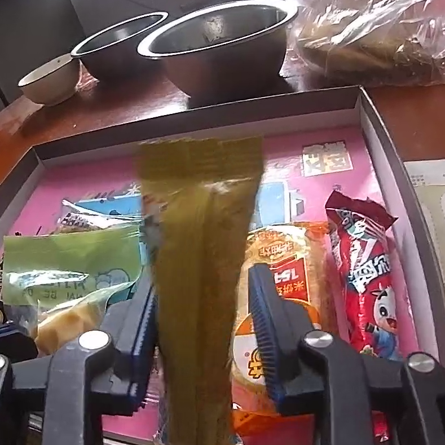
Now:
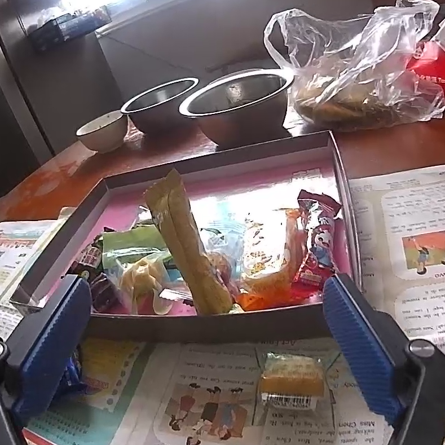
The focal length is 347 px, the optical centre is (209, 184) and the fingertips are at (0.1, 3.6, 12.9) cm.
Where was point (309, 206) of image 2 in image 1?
[348, 223]
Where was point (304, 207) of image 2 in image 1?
[338, 224]
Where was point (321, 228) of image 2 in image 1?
[371, 262]
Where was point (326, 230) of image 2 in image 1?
[379, 266]
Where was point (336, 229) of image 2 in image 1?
[392, 262]
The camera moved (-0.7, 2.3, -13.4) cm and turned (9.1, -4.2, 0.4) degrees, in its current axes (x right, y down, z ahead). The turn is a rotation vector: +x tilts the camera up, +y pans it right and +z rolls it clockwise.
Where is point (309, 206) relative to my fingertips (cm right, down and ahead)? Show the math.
Match in image 1: (348, 223)
Lens distortion: noticeable, but triangulation still works here
Corrected for the turn = (348, 223) rotated by (-9.1, 4.2, -0.4) degrees = (384, 282)
Parallax in y = 282 - 206 = 76 px
Pixels from centre = 282 - 184 = 98 px
Depth = (focal length * move down - pixels from centre * move ahead) / parallax = (347 * 2.3 - 98 * (-13.4)) / 76 = (798.1 - (-1313.2)) / 76 = 2111.3 / 76 = 27.8 cm
Right of the camera ≈ 8.2 cm
Down from the camera ≈ 1.8 cm
Offset = (right, down, depth) - fingertips = (8.2, 1.8, 27.8) - (0.1, 3.6, 12.9) = (8.1, -1.8, 14.9) cm
Is that point where the fingertips would close? no
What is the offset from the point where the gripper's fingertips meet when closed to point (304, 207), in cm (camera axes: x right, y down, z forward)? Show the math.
Match in image 1: (338, 224)
Lens distortion: small
Corrected for the turn = (338, 224) rotated by (-9.1, 4.2, -0.4) degrees = (373, 283)
Parallax in y = 283 - 207 = 76 px
Pixels from centre = 283 - 184 = 99 px
Depth = (focal length * move down - pixels from centre * move ahead) / parallax = (347 * 2.3 - 99 * (-13.4)) / 76 = (798.1 - (-1326.6)) / 76 = 2124.7 / 76 = 28.0 cm
Right of the camera ≈ 7.9 cm
Down from the camera ≈ 1.9 cm
Offset = (right, down, depth) - fingertips = (7.9, 1.9, 28.0) - (0.1, 3.6, 12.9) = (7.8, -1.7, 15.1) cm
Is that point where the fingertips would close? no
